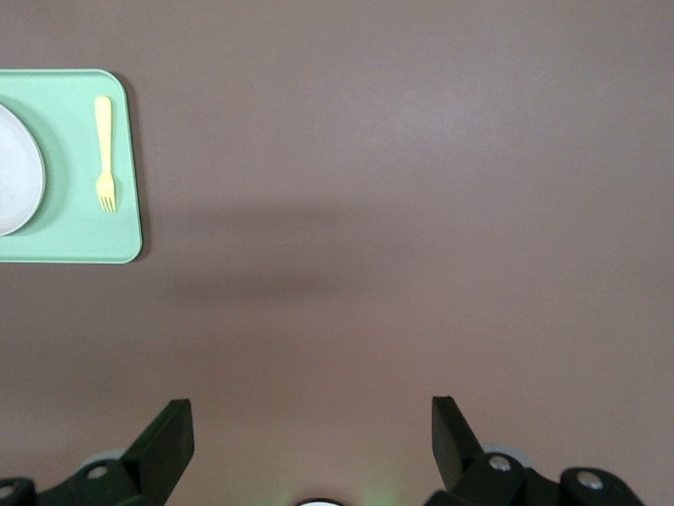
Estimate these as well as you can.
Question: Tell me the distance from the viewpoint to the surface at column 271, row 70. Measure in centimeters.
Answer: About 53.4 cm

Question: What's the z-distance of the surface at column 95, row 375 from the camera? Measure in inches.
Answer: About 25.8 in

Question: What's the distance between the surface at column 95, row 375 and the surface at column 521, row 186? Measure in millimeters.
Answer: About 713 mm

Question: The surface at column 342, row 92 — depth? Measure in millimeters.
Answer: About 535 mm

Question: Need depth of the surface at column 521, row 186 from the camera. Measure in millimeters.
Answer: About 551 mm

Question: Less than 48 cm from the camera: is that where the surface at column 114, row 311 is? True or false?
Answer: False

